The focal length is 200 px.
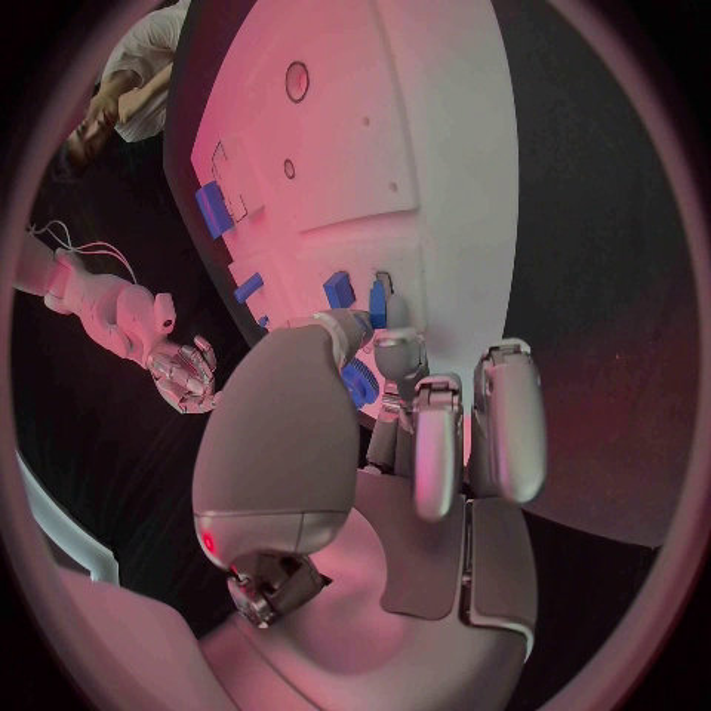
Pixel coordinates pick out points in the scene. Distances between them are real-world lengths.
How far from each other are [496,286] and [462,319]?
0.095 ft

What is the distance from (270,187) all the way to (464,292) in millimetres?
180

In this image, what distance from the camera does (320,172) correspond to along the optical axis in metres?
0.109

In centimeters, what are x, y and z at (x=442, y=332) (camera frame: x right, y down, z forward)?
(5.9, -1.4, 13.3)

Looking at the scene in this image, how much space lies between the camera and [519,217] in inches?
2.65

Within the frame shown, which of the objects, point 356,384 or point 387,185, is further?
point 356,384

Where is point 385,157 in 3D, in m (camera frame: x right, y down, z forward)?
(0.014, -0.082, 0.083)

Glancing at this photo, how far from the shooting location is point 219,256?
368mm

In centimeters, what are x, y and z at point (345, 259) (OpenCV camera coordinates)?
(-0.9, -5.8, 14.2)

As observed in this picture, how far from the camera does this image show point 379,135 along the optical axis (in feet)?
0.254

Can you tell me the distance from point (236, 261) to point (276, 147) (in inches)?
8.78

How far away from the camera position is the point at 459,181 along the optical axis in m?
0.075

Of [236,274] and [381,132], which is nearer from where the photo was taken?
[381,132]

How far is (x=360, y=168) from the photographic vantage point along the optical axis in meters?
0.094

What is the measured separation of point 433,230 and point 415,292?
0.034m

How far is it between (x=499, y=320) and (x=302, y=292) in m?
0.187

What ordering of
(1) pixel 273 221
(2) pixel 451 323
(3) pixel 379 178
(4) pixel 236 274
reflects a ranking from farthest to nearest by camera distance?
(4) pixel 236 274
(1) pixel 273 221
(2) pixel 451 323
(3) pixel 379 178

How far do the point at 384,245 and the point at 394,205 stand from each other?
0.075 feet

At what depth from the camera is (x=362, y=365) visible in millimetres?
220

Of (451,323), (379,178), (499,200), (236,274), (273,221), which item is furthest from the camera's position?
(236,274)

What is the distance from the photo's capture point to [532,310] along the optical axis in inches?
3.44

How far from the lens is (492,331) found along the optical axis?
108 millimetres
